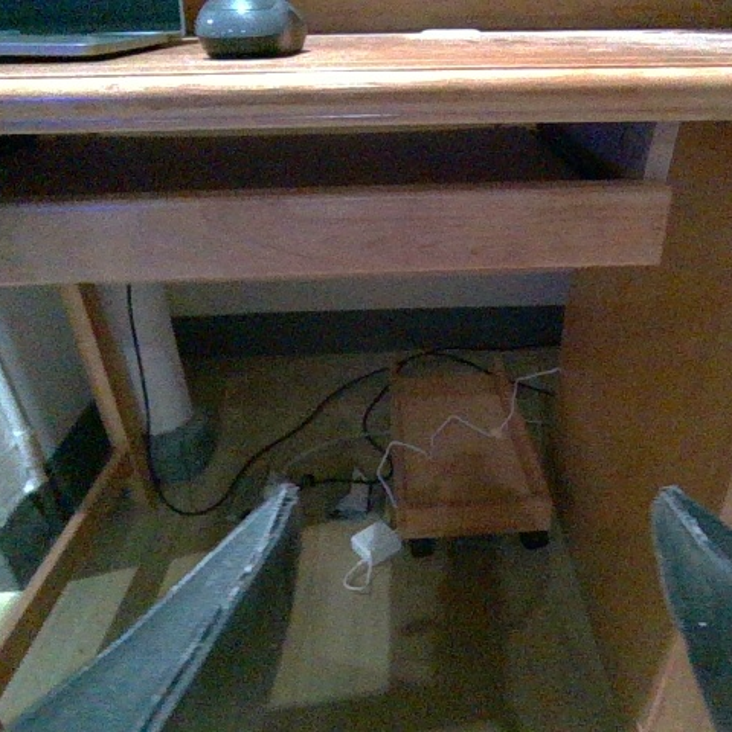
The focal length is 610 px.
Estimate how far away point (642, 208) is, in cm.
34.0
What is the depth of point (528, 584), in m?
0.991
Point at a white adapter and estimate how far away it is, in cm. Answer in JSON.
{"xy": [375, 548], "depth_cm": 105.1}
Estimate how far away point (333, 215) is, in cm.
33.6
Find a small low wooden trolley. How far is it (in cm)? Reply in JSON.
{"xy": [467, 458], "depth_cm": 118.2}
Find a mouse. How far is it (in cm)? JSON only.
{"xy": [249, 26], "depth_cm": 36.1}
